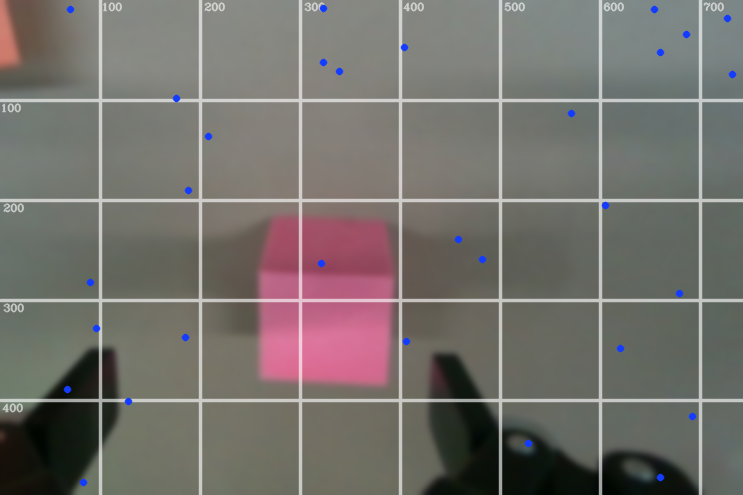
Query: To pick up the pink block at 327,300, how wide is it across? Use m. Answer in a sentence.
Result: The estimated width of the pink block at 327,300 is 0.058 m.
